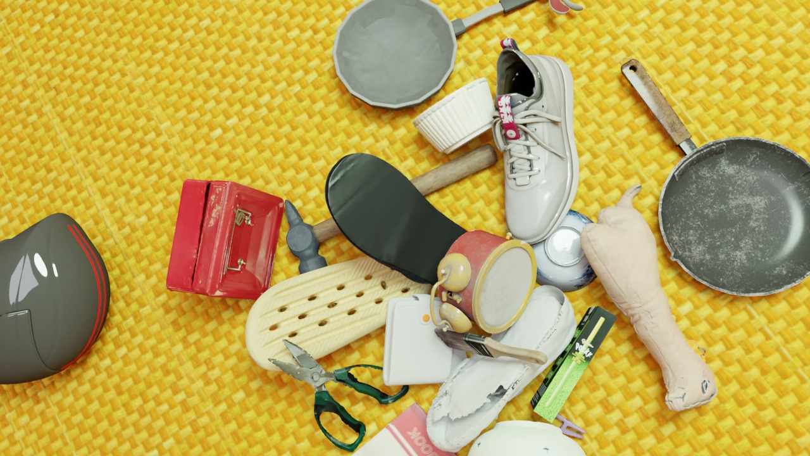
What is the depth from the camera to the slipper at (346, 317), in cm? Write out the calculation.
Edge pixels: (250, 356), (429, 285)
Physical span parallel to the image plane ≈ 26.3 cm
Apparent span = √((429 - 250)² + (356 - 285)²) = 193 px
Focal length ≈ 580 px
Depth = focal length × physical span / apparent span = 580 × 26.3 / 193 = 79.0 cm
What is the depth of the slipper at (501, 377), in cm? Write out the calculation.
Edge pixels: (568, 299), (431, 439)
Physical span parallel to the image plane ≈ 24.8 cm
Apparent span = √((568 - 431)² + (439 - 299)²) = 196 px
Depth = focal length × physical span / apparent span = 580 × 24.8 / 196 = 73.4 cm
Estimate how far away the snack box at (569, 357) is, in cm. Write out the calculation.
Edge pixels: (605, 309), (539, 415)
Physical span parallel to the image plane ≈ 15.7 cm
Apparent span = √((605 - 539)² + (415 - 309)²) = 125 px
Depth = focal length × physical span / apparent span = 580 × 15.7 / 125 = 72.8 cm
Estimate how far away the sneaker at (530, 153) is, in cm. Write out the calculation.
Edge pixels: (514, 40), (528, 243)
Physical span parallel to the image plane ≈ 26.1 cm
Apparent span = √((528 - 514)² + (243 - 40)²) = 203 px
Depth = focal length × physical span / apparent span = 580 × 26.1 / 203 = 74.6 cm
